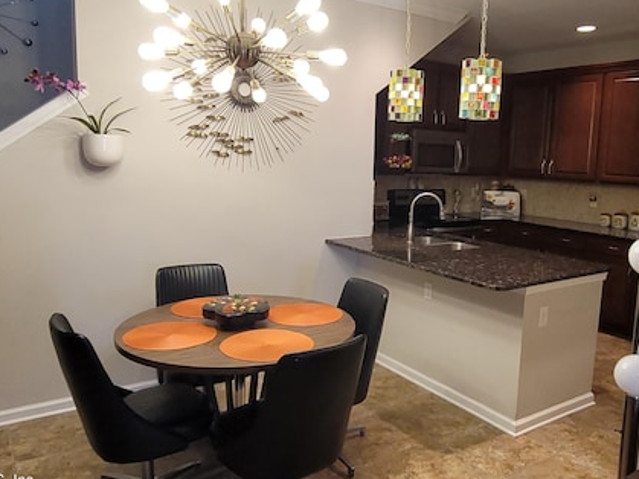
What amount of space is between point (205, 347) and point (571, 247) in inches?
147

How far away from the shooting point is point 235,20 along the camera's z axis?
3.52m

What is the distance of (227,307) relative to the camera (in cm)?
262

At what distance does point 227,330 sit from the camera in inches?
99.0

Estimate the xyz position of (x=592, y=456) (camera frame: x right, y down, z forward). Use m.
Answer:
(1.43, 1.14, 2.71)

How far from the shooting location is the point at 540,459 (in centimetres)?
270

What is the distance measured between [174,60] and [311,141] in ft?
3.44

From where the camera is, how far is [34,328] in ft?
10.7

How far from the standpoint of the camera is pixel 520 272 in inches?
117

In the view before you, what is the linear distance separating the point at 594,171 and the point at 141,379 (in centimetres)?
420

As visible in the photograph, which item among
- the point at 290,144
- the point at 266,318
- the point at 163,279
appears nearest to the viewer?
the point at 266,318

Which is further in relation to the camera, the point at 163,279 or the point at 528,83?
the point at 528,83

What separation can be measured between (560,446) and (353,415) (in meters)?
1.18

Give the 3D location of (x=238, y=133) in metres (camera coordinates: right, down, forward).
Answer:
(-0.53, -0.70, 3.65)

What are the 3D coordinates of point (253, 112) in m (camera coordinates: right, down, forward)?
(-0.43, -0.86, 3.69)

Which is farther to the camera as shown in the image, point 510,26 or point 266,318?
point 510,26

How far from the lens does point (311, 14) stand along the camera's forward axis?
232 centimetres

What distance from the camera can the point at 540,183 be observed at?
5.73 m

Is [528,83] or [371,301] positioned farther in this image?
[528,83]

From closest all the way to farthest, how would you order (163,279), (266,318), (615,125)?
(266,318)
(163,279)
(615,125)

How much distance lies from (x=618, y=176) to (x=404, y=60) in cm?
224

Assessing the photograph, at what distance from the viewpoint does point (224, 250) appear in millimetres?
3725

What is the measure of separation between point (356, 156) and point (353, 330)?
1896mm
